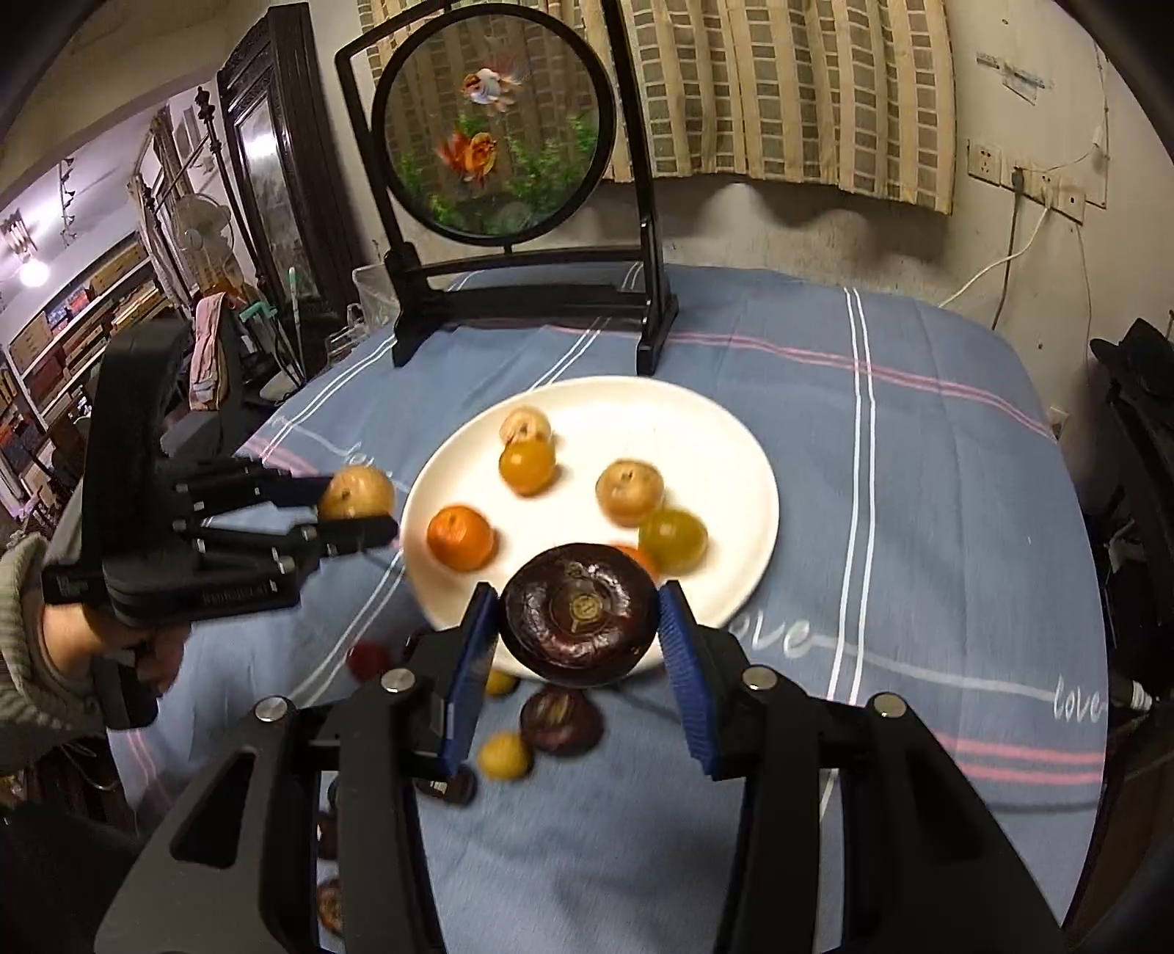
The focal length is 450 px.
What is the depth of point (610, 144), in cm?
34.8
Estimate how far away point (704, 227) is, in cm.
94.3
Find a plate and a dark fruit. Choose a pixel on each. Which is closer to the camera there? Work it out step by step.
Plate: at (715, 468), depth ≈ 31.6 cm
Dark fruit: at (577, 614), depth ≈ 11.1 cm
Comparison: 11.1 < 31.6
Answer: dark fruit
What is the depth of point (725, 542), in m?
0.275
